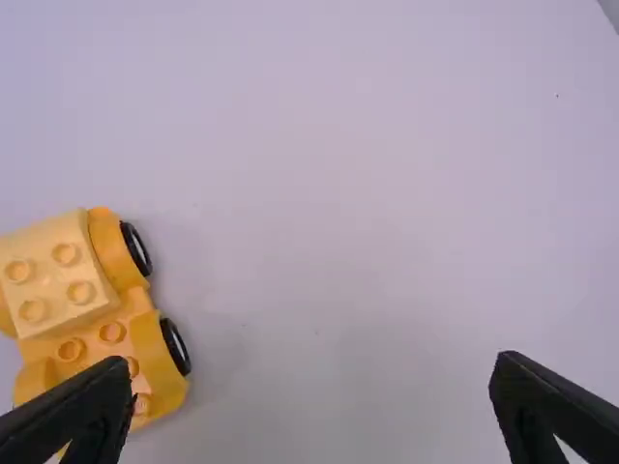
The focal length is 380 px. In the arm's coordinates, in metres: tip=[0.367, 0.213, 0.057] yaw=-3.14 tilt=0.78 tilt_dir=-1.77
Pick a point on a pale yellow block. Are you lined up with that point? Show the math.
Pale yellow block: pixel (58, 275)
Where the gripper would land, going straight down: (278, 366)
Error right in the picture ≈ -0.088 m
Error up in the picture ≈ 0.034 m
Picture right, in the arm's axes = (cos(yaw), sin(yaw)) = (cos(-3.14), sin(-3.14)) = (-1.000, -0.002)
Picture up, in the arm's axes = (-sin(yaw), cos(yaw)) = (0.002, -1.000)
Move = error right * picture right + error up * picture up = -0.088 * (-1.000, -0.002) + 0.034 * (0.002, -1.000) = (0.088, -0.034) m
Goal = tip + move = (0.367, 0.213) + (0.088, -0.034) = (0.455, 0.179) m
Length of the move = sqrt(0.088^2 + (-0.034)^2) = 0.094 m
Lined up (within 0.02 m)? 0.094 >= 0.02, so no
